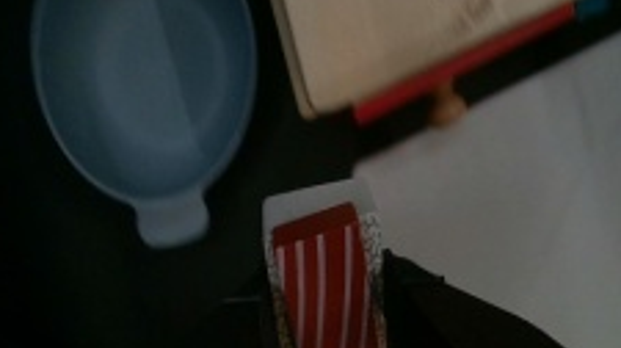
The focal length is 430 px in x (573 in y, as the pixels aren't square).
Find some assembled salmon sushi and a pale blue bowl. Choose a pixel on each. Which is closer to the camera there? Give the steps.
Assembled salmon sushi: at (327, 346), depth ≈ 12.7 cm
Pale blue bowl: at (144, 48), depth ≈ 26.3 cm
Compare the depths: 12.7 < 26.3
Closer to the camera: assembled salmon sushi
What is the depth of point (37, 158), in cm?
28.5
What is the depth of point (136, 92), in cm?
26.4
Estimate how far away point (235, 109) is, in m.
0.268
